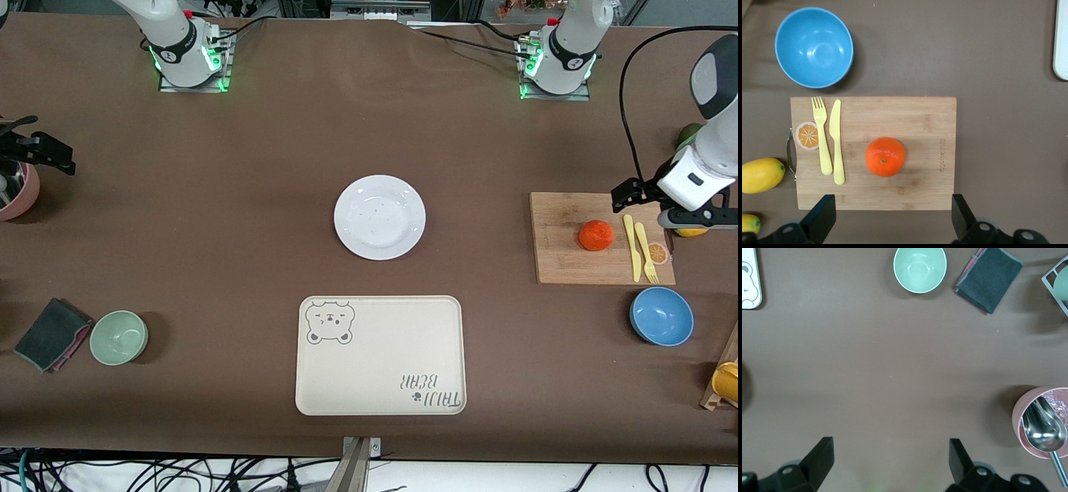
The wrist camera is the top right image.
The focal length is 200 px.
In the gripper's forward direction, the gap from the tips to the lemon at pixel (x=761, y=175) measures 0.20 metres.
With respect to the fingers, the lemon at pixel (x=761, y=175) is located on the left.
